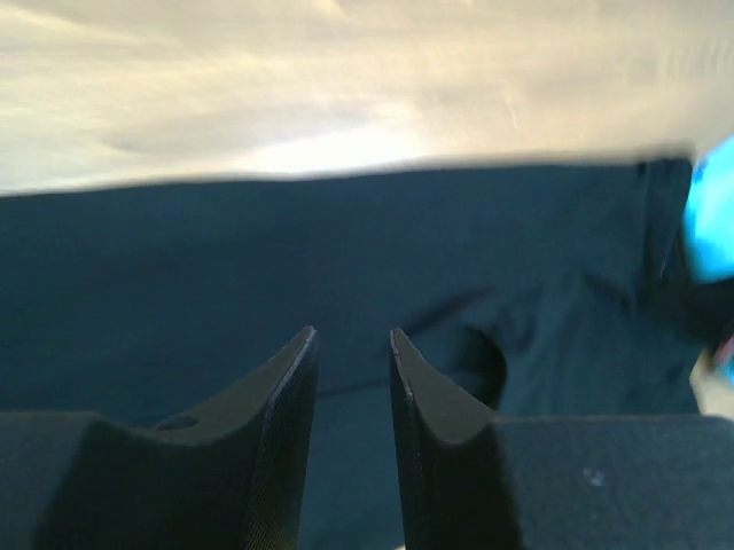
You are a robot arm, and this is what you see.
The camera's distance to point (592, 267) is greater than its distance to point (362, 120) by 8.7 cm.
In this photo, of point (200, 234) and point (356, 367), the one closer to the camera is point (200, 234).
The camera's distance to point (565, 114) is greater than its distance to point (229, 405) by 26.7 cm.
The camera depth at point (192, 290) is 23.8 cm.
